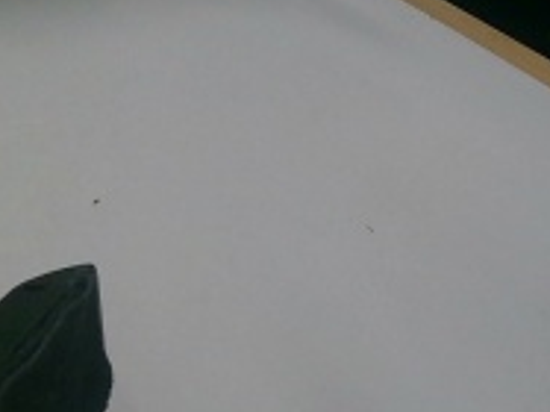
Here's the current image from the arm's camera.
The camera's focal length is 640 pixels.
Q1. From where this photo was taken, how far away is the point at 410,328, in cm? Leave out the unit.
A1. 23.6

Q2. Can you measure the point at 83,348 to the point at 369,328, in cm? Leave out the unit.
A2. 16.1

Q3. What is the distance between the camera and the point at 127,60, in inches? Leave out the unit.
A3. 13.2

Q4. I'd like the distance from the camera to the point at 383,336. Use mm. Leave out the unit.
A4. 230

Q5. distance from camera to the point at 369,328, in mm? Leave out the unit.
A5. 232

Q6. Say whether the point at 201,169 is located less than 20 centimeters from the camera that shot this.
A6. no

